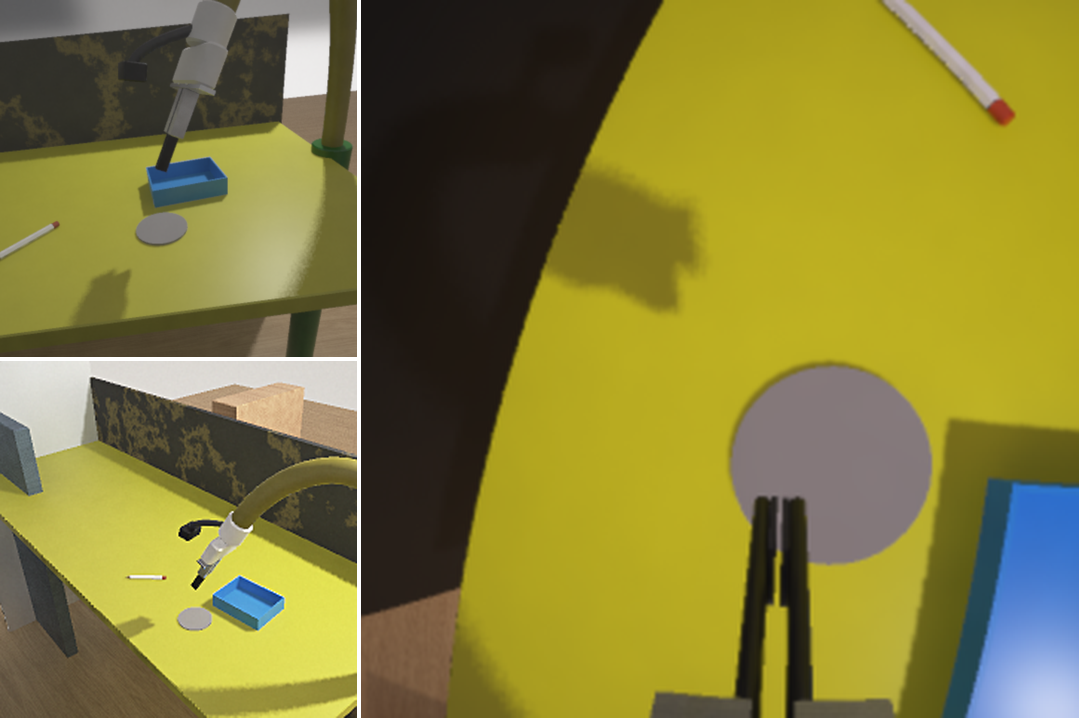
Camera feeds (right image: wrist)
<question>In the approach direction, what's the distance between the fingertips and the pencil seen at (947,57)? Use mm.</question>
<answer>~188 millimetres</answer>
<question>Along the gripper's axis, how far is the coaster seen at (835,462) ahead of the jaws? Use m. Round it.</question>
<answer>~0.10 metres</answer>
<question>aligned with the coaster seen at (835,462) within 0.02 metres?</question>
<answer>no</answer>
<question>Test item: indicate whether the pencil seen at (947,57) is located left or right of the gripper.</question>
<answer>right</answer>
